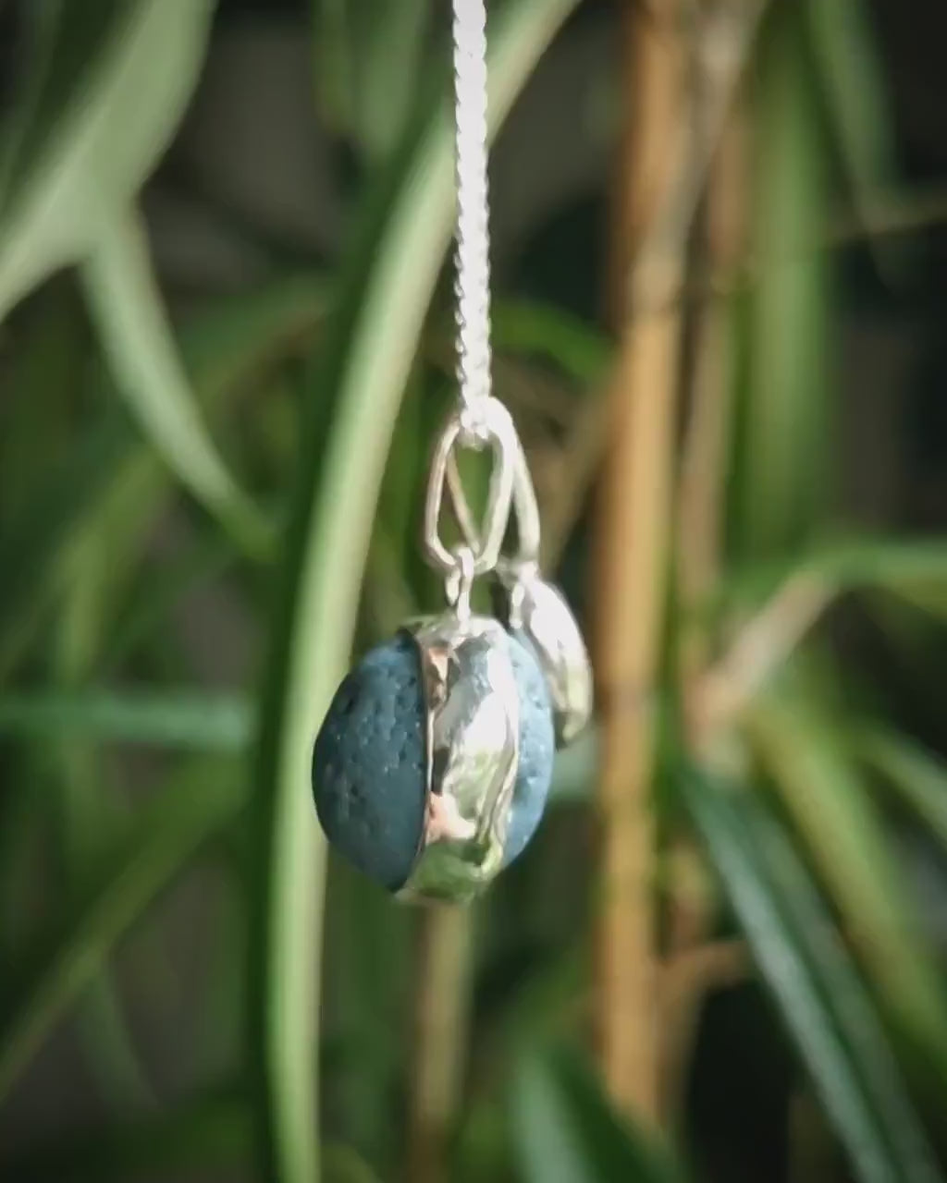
* **true width of the pendant at (459, 701):** 1.2 cm.
* **the blue grey pendant stone at (396, 761) est. width:** 1.3 cm.
* **Euclidean the metal clasp loop at (498, 490)–the pendant at (459, 701):** 1.3 cm.
* **length (the pendant at (459, 701)):** 2.6 cm.
